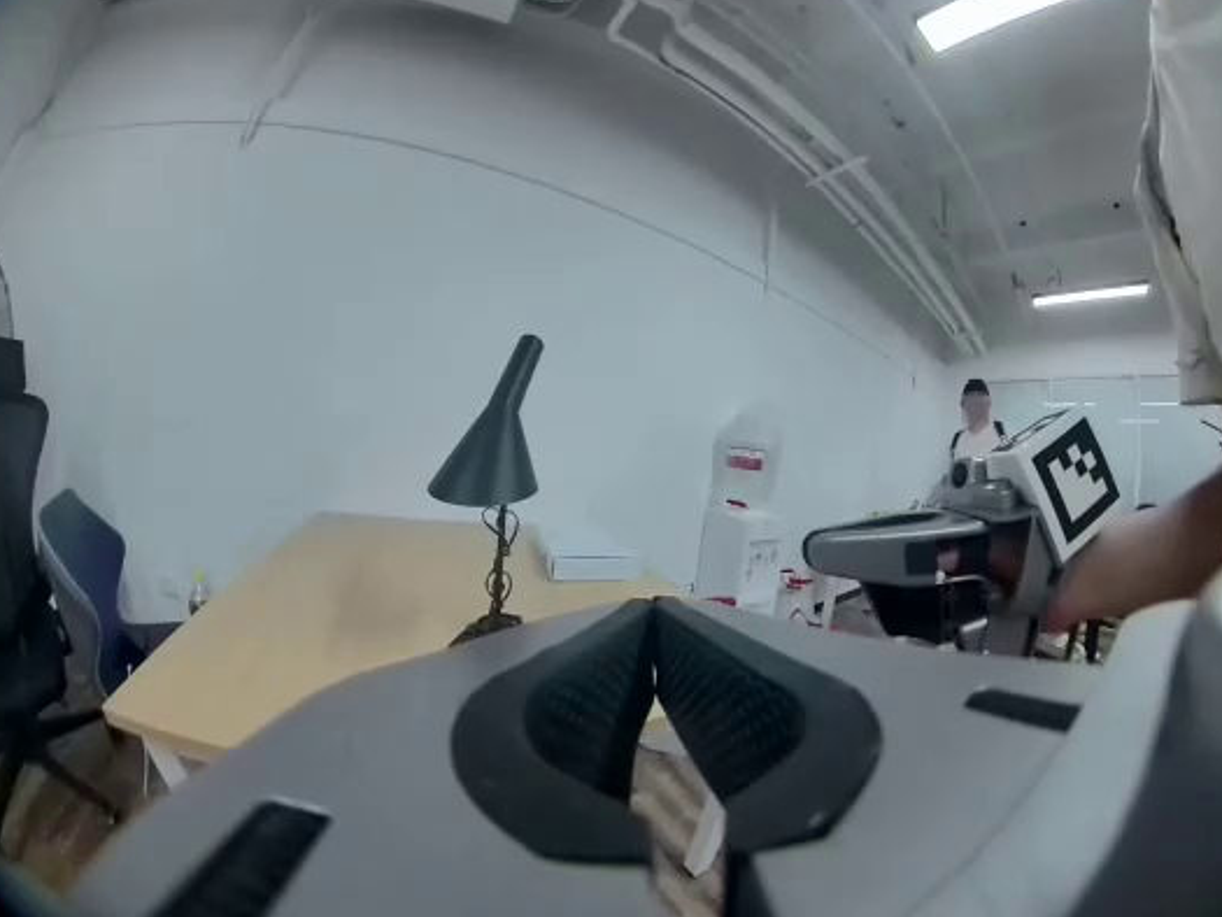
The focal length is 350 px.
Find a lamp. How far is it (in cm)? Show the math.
Pixel: (489, 471)
Edge pixels: (429, 487), (534, 491)
Apparent size = √((534 − 429)² + (491 − 487)²) = 105 px
Physical size ≈ 13.3 cm
Depth = focal length × physical size / apparent size = 350 × 13.3 / 105 = 44.3 cm
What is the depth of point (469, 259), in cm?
116.2
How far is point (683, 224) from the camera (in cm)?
164.2
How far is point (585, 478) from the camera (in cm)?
138.3
